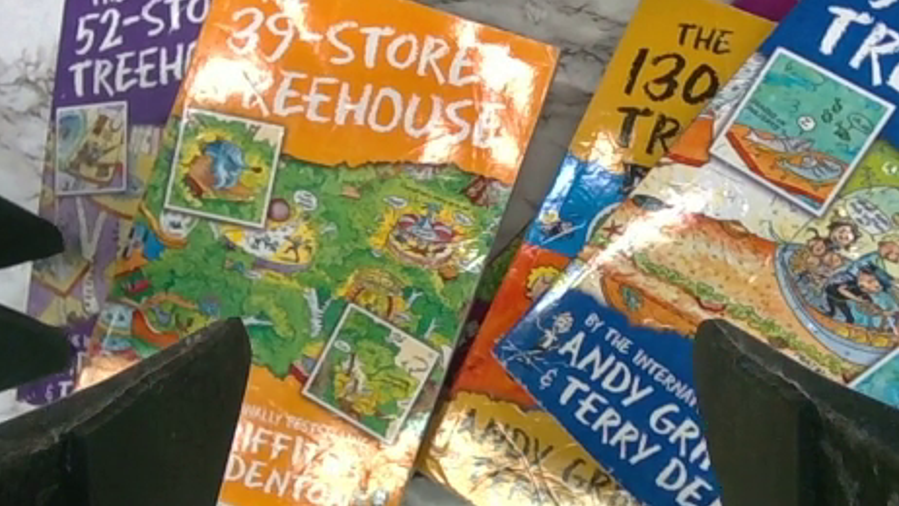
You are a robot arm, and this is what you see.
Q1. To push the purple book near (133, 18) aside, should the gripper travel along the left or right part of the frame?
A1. Left

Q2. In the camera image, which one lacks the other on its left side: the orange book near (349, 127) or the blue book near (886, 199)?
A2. The orange book

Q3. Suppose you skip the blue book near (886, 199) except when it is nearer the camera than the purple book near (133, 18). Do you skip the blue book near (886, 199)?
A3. No

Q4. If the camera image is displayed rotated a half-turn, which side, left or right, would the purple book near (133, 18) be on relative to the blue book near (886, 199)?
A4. Right

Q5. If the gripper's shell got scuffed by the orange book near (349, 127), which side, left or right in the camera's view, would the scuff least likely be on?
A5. Right

